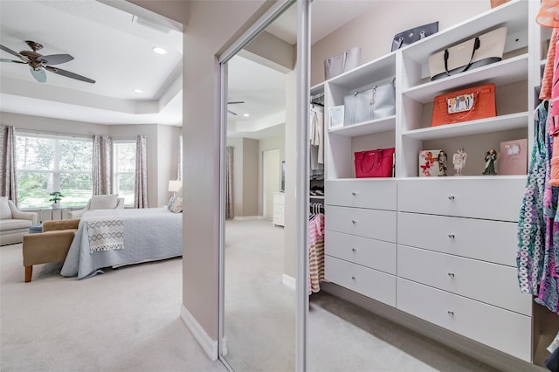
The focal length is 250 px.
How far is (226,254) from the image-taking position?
1.64 m

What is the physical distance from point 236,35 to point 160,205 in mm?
5857

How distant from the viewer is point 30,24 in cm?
268

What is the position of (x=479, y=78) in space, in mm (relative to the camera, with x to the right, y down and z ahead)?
(1106, -595, 1367)

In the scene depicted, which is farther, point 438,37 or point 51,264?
point 51,264

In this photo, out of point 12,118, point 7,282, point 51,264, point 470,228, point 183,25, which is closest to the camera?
point 470,228

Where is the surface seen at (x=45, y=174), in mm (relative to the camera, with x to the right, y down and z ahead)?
(-5205, -263, 5520)

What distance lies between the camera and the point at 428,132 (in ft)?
4.99

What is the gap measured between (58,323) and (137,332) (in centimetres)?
68

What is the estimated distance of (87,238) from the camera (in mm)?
2945

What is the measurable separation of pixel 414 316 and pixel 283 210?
1.15 m

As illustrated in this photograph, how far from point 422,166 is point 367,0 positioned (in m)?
1.30

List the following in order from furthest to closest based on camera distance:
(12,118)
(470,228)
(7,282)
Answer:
(12,118) > (7,282) > (470,228)

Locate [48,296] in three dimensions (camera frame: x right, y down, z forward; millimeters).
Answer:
(-2238, 1071, 2400)

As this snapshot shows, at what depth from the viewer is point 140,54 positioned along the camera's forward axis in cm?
333

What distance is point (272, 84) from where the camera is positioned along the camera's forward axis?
1.38 metres

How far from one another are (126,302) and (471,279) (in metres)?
2.69

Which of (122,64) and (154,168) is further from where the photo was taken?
(154,168)

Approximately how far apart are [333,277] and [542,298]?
109 cm

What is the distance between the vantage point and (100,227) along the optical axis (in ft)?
9.97

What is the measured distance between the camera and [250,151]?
171 centimetres

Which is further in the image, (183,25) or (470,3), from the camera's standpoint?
(183,25)

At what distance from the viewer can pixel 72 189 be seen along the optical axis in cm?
584
